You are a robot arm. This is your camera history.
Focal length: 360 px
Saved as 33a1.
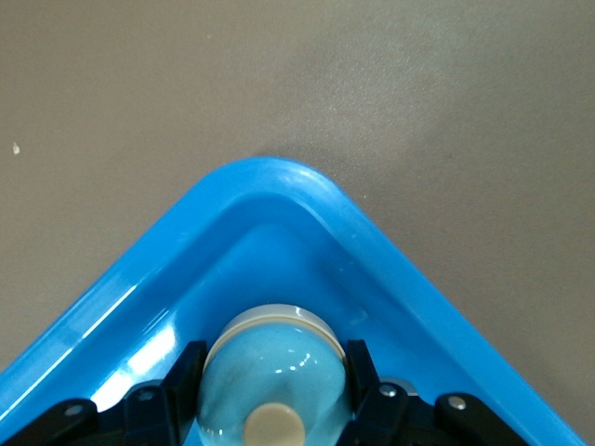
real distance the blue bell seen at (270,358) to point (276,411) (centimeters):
1.7
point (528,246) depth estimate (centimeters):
16.2
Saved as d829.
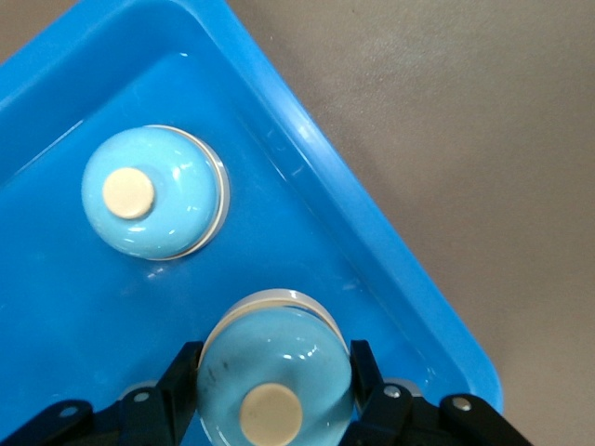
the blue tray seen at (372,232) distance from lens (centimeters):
15.2
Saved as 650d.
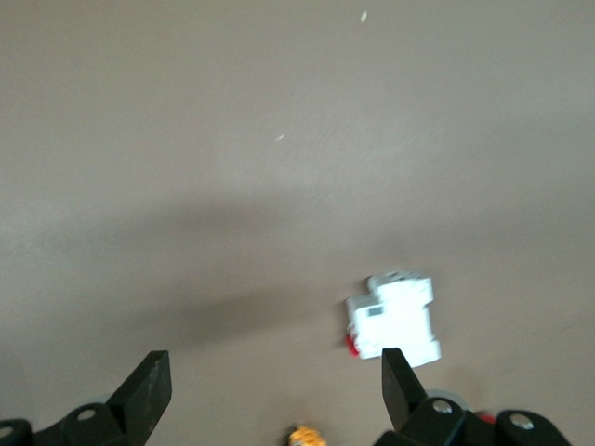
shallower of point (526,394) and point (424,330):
point (424,330)
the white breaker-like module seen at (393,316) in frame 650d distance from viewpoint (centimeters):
30.4
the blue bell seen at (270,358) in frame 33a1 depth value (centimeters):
12.3
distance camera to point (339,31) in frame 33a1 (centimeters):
15.7
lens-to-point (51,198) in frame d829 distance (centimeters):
18.2
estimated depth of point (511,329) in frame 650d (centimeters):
34.6
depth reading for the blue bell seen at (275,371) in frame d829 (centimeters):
11.9
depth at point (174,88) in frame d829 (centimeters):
17.8
